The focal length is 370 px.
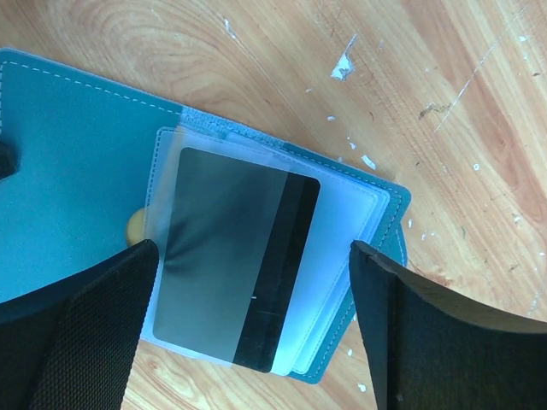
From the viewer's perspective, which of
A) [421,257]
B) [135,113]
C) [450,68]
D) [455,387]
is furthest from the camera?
[421,257]

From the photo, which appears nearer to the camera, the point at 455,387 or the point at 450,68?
the point at 455,387

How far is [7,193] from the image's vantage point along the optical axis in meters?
0.134

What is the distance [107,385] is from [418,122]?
0.497ft

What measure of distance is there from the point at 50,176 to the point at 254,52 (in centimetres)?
8.9

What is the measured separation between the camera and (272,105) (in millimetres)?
146

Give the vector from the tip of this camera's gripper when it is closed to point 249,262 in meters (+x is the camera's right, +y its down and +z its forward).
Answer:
(-0.001, 0.005, -0.001)

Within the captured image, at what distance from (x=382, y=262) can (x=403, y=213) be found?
0.062m

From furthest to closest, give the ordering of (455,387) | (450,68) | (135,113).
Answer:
(450,68) > (135,113) > (455,387)

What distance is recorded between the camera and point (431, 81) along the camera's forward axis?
15.5 cm

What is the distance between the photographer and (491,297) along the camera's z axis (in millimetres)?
200

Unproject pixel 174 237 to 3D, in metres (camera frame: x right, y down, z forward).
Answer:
(-0.039, 0.013, 0.146)

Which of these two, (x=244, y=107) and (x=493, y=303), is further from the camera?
(x=493, y=303)

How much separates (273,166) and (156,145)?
0.045 meters

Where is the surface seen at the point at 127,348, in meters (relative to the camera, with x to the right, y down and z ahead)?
(-0.047, 0.047, 0.118)

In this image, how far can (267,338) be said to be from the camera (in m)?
0.159

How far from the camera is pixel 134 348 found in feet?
0.411

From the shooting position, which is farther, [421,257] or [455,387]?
[421,257]

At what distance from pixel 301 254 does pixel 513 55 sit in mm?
125

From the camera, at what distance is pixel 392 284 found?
9.9 cm

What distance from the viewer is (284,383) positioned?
0.627ft

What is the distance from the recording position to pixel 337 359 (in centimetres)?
19.3

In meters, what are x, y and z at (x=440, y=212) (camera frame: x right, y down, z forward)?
(0.080, 0.003, 0.177)

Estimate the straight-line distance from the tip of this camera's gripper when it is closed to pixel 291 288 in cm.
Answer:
2.4

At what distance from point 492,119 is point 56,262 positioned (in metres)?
0.197

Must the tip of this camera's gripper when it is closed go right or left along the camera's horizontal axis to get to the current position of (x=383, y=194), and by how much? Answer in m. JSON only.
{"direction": "right", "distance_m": 0.057}

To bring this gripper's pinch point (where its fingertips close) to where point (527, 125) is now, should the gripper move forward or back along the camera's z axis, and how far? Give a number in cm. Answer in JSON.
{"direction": "forward", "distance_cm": 2.2}
